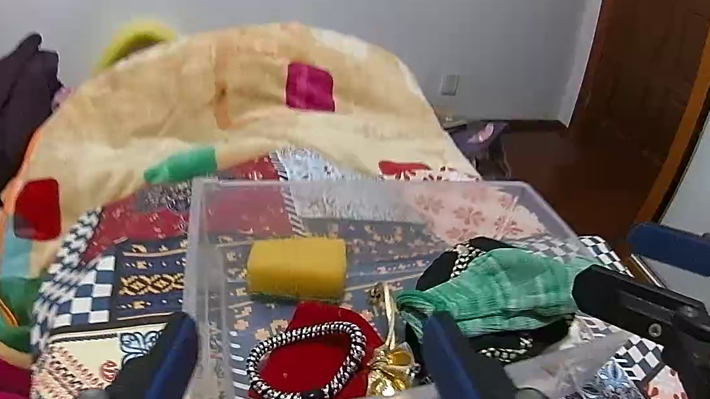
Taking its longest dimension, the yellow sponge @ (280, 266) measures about 64 millimeters.
